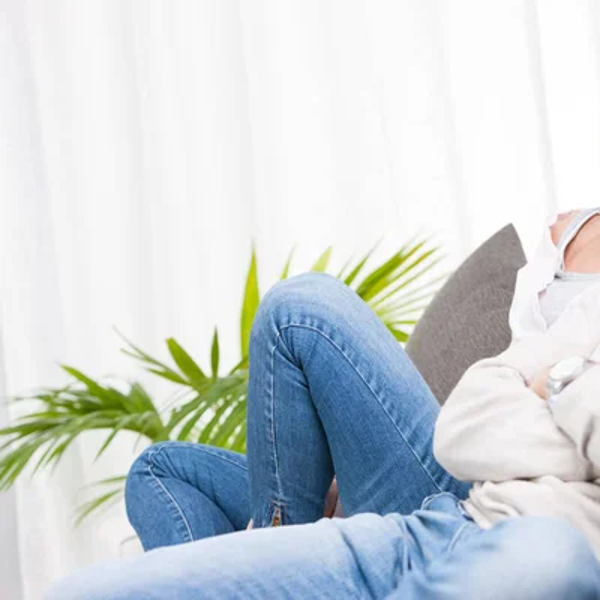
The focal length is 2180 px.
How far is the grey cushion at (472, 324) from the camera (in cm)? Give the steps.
Endpoints: (415, 366), (525, 256)
True span ≈ 19.8 cm
Span in the image = √((525 − 415)² + (366 − 256)²) = 156 px
Depth = focal length × true span ÷ span in the image = 2180 × 19.8 ÷ 156 = 276.7 cm
